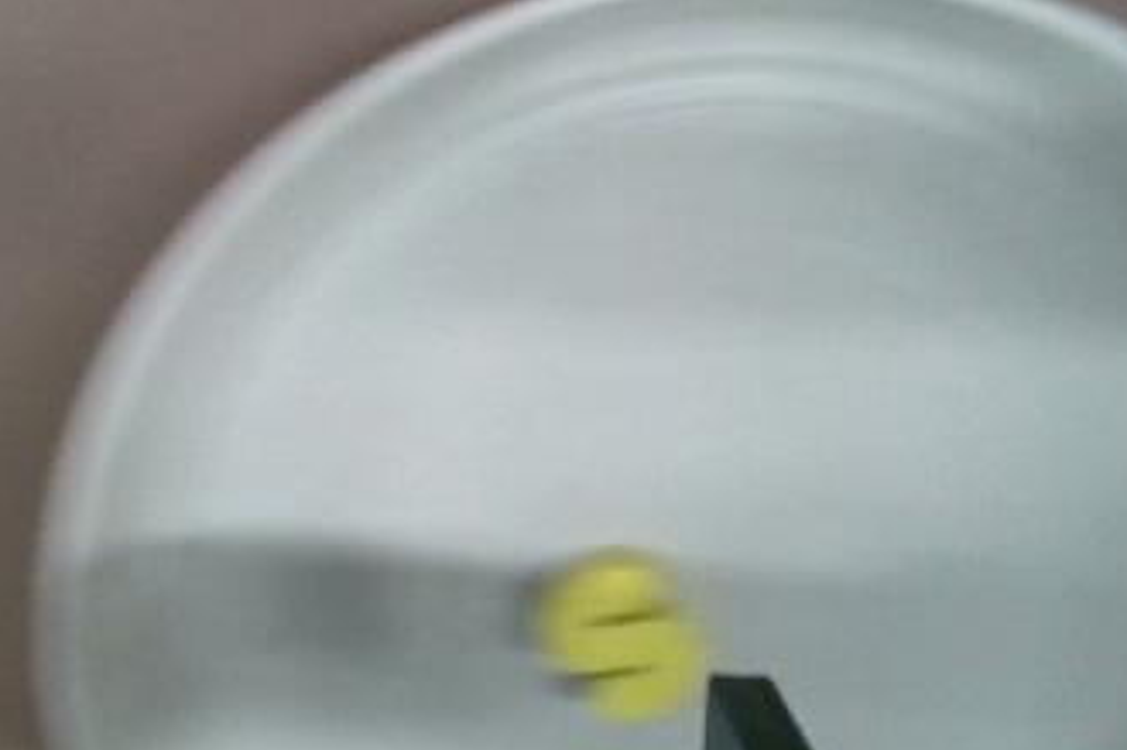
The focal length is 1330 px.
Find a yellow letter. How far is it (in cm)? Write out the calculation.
Location: (611, 631)
Edge pixels: (569, 563), (663, 710)
Size in the image = sqrt((663 - 569)^2 + (710 - 563)^2) = 174 px
Actual size ≈ 2.7 cm
Depth = focal length * actual size / size in the image = 1330 * 2.7 / 174 = 20.6 cm
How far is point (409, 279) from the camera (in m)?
0.192
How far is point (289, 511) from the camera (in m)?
0.200
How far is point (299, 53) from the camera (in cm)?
19.6
